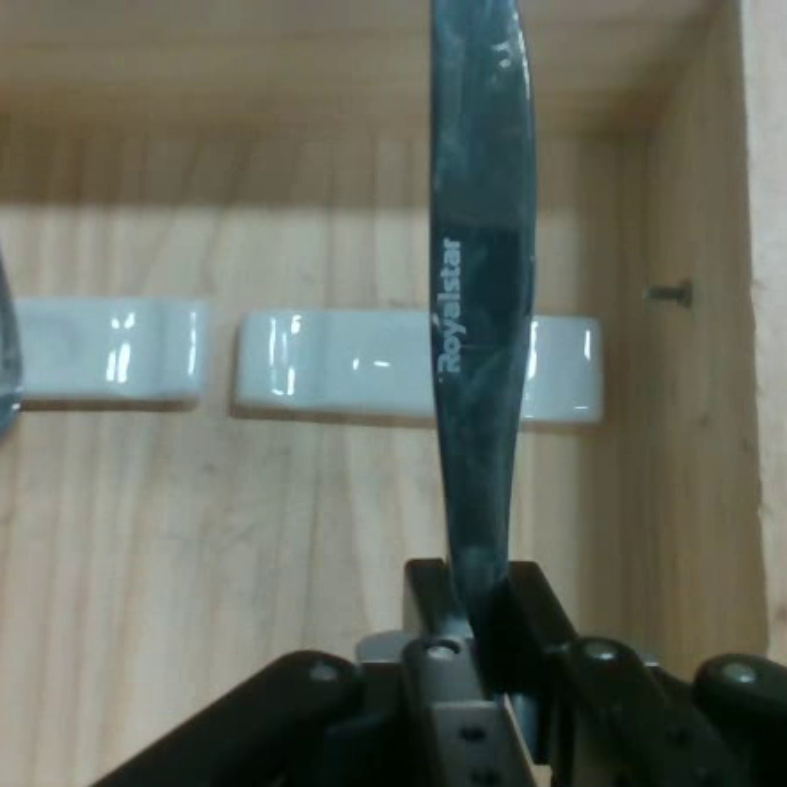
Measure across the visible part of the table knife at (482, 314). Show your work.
Physical size ≈ 1.6 cm
Edge pixels: (430, 314), (532, 314)
Size in the image = 532 - 430 = 102 px
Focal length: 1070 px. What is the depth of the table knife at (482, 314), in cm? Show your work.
Depth = focal length · physical size / size in the image = 1070 · 1.6 / 102 = 16.8 cm
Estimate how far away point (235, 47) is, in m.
0.307
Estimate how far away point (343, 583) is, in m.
0.322
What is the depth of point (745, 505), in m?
0.243
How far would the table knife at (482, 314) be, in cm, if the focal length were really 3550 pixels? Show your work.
Depth = focal length · physical size / size in the image = 3550 · 1.6 / 102 = 55.7 cm
